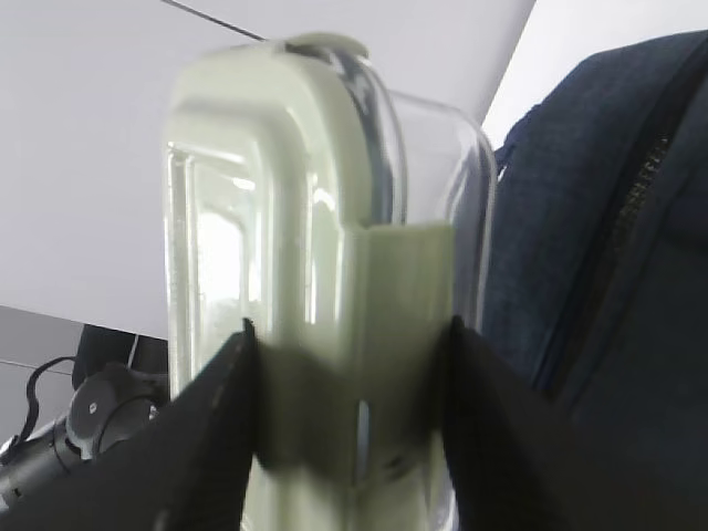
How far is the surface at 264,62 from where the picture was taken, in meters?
0.111m.

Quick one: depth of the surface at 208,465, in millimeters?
74mm.

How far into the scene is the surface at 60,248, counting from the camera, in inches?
26.8in.

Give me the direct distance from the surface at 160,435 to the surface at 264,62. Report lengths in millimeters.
73mm.

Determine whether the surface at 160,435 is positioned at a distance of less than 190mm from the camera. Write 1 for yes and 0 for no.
1

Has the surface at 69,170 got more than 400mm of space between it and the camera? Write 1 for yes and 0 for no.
1

